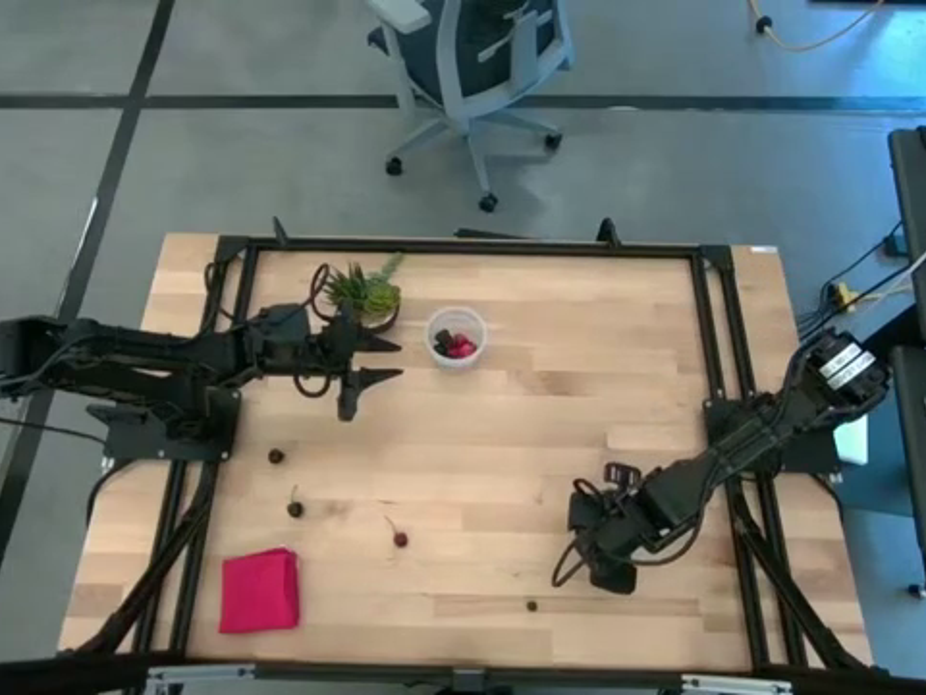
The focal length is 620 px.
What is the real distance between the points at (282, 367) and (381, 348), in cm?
15.4
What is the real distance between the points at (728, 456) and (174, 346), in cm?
69.4
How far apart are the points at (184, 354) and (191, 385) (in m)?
0.14
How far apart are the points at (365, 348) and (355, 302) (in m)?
0.07
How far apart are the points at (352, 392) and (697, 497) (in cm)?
47.1
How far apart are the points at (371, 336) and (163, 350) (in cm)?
28.8
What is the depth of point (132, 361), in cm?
76.3
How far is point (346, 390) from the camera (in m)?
0.87
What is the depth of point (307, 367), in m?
0.88
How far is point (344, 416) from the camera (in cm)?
87.7
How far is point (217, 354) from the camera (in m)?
0.83
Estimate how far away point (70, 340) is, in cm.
71.0
